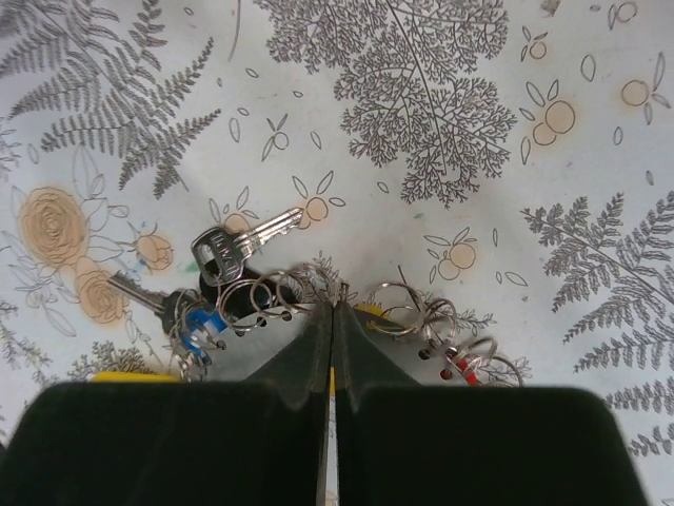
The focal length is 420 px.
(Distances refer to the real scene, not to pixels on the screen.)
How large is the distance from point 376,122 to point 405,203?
1.31 inches

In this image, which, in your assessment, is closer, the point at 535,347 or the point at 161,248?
the point at 535,347

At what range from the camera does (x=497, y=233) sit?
0.516 ft

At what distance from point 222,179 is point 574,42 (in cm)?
14.2

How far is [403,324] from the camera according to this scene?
0.170 metres

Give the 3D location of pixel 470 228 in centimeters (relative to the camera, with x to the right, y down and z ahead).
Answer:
(5.1, -1.1, 15.9)

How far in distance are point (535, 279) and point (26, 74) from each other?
0.790 feet

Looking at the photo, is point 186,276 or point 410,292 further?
point 186,276

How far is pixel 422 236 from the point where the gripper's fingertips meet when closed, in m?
0.047

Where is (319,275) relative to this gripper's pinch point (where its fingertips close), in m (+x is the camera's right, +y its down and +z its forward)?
(-0.006, -0.012, 0.026)

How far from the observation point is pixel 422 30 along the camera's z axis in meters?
0.151

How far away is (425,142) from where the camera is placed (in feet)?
0.516

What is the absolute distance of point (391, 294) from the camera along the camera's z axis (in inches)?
6.69

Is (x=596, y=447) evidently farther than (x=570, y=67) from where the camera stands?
No

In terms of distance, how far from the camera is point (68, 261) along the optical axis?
202 mm

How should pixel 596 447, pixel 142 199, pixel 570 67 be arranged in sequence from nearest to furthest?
1. pixel 596 447
2. pixel 570 67
3. pixel 142 199

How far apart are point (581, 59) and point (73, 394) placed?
0.171 m

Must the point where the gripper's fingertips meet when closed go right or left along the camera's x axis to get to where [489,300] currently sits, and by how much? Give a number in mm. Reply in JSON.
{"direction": "right", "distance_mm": 61}

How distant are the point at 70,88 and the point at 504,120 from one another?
7.42 inches

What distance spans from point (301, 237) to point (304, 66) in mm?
68

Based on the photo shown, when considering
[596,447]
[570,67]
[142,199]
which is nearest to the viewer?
[596,447]

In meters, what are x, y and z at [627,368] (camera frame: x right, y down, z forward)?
(0.110, 0.042, 0.155)

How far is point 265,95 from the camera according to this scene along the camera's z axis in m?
0.167

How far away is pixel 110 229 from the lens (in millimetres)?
194

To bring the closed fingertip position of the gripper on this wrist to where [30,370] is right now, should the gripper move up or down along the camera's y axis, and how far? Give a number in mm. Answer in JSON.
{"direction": "down", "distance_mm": 41}

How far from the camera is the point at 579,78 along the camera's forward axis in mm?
143

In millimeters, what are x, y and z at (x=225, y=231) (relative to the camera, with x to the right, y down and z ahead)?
(-49, -11, 181)
